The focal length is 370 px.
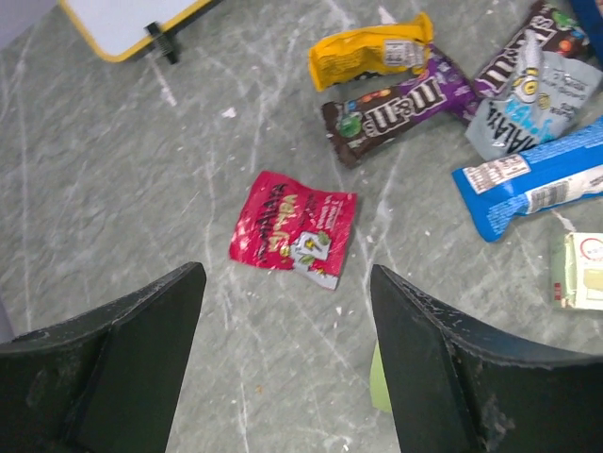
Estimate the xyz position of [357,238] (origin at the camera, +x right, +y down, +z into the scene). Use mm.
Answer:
(50, 8, 327)

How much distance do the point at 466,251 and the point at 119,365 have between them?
0.285m

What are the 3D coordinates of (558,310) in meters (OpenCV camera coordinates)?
(0.200, 0.063, 0.284)

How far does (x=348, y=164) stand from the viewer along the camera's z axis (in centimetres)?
33.0

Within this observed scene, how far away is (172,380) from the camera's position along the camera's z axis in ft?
0.390

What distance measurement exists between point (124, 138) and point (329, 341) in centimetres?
30.2

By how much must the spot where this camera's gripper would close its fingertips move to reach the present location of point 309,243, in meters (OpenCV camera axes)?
(0.006, -0.006, 0.173)

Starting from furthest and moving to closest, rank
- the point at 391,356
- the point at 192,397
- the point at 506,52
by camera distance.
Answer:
1. the point at 192,397
2. the point at 506,52
3. the point at 391,356

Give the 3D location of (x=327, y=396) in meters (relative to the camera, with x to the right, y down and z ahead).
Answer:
(0.023, 0.142, 0.312)

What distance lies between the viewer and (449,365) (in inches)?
2.80

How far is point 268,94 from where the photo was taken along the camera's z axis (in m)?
0.368

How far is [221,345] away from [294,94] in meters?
0.249

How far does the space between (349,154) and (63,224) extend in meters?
0.317

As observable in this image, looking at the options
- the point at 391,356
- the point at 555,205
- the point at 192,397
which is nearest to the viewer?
the point at 391,356

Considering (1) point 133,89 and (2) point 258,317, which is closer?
(2) point 258,317

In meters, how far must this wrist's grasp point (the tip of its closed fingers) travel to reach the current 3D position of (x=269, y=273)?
0.194

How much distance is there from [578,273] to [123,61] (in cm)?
47.8

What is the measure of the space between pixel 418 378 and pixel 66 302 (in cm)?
40.5

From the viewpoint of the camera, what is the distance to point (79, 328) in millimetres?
82

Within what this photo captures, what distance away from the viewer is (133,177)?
0.388 metres

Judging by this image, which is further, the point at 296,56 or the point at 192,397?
the point at 296,56

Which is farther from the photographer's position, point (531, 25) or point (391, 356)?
point (531, 25)

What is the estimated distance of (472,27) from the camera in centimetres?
33.2

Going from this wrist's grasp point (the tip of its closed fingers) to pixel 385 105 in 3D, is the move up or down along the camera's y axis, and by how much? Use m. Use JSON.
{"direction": "up", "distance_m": 0.122}

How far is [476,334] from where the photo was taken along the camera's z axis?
79mm

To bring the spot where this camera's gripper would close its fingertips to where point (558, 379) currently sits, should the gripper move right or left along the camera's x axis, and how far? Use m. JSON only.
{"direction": "right", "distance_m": 0.030}

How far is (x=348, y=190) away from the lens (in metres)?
0.335
